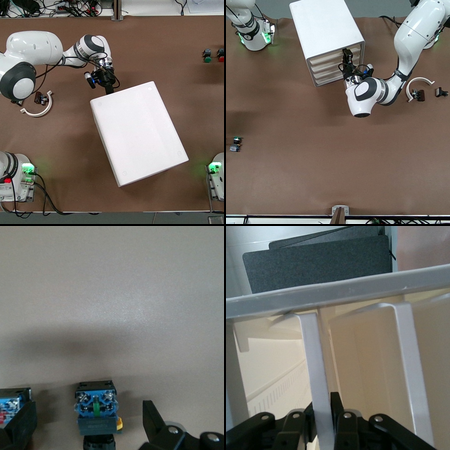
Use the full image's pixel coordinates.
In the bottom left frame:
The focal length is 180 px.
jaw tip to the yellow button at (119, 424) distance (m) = 0.03
